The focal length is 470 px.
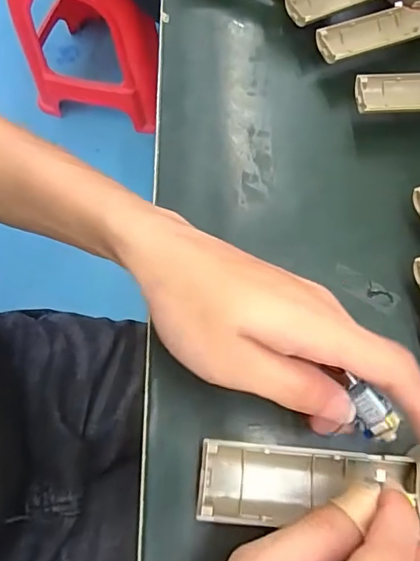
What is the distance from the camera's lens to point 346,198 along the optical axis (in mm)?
334

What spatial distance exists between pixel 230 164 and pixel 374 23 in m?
0.17

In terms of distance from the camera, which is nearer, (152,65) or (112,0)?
(112,0)

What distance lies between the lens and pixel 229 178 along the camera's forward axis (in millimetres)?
337

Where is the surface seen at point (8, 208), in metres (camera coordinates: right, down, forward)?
(-0.130, -0.052, 0.306)

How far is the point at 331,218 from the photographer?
32.7cm

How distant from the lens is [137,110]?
1.18 m

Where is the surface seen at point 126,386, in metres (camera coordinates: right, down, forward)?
(-0.076, 0.088, 0.459)

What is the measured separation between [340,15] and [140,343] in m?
0.35

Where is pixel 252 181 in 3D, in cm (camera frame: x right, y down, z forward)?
(3.2, -7.7, 33.5)

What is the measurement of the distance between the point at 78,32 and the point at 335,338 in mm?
1499

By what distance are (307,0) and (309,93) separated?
8.2 centimetres

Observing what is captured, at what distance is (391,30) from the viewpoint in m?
0.35

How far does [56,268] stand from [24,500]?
229mm

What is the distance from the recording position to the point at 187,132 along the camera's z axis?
350 mm

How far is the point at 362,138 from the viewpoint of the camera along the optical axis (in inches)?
13.84

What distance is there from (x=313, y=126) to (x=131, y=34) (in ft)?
2.56

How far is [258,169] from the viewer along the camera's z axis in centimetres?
33.7

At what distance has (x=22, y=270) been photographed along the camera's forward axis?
539 mm
